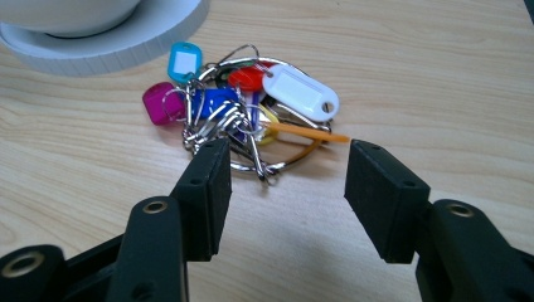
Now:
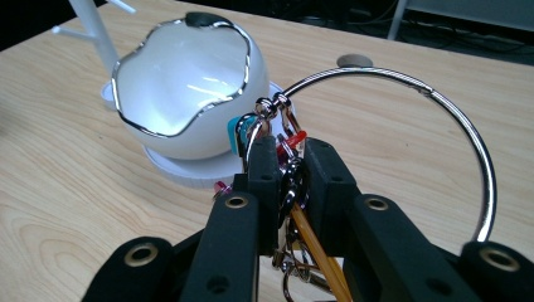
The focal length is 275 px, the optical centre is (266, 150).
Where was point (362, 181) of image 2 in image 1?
[291, 41]
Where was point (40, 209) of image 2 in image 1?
out of view
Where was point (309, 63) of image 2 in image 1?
out of view
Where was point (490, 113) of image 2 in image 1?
out of view
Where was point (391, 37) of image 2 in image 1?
out of view
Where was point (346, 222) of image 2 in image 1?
on the gripper
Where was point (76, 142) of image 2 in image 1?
out of view
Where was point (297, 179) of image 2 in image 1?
moved
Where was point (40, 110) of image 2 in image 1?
out of view
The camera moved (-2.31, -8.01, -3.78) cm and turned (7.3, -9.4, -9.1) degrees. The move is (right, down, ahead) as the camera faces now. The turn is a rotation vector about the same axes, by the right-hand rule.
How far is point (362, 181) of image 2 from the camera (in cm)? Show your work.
Same point in image 1: (291, 41)
Lens distortion: small
Corrected for the turn = (291, 41) rotated by (-7.3, 9.4, 9.1) degrees = (350, 86)
Parallax in y = 86 - 181 = -95 px
Pixels from centre = 86 - 150 = -64 px
Depth = (focal length * move down - pixels from centre * move ahead) / parallax = (275 * (-8.01) - (-64) * (-3.78)) / (-95) = (-2202.75 - 241.92) / (-95) = -2444.67 / (-95) = 25.7 cm
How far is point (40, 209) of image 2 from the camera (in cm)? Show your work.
Same point in image 1: out of view, so can't triangulate
Depth by eye ≈ 25.2 cm
